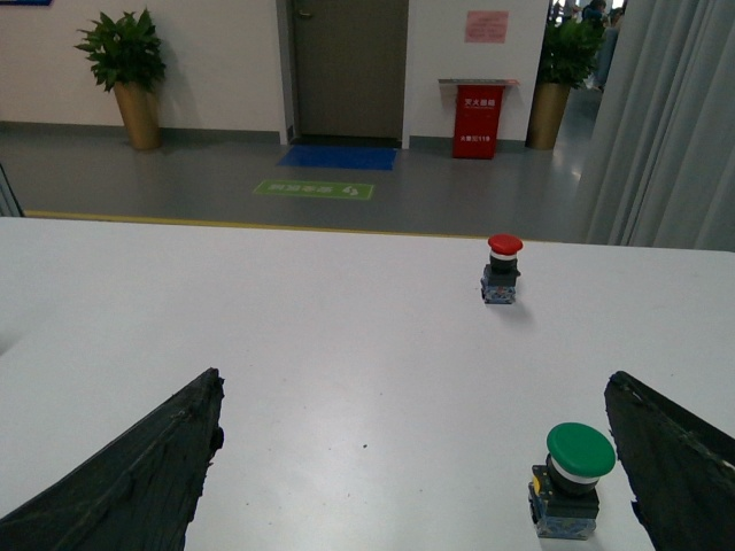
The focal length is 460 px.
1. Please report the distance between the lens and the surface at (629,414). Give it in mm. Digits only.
91
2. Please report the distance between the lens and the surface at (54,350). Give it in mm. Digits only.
452
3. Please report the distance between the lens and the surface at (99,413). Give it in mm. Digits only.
382
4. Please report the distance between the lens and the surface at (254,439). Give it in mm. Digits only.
359
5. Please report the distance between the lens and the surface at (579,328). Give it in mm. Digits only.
486
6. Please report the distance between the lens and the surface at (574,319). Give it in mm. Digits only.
500
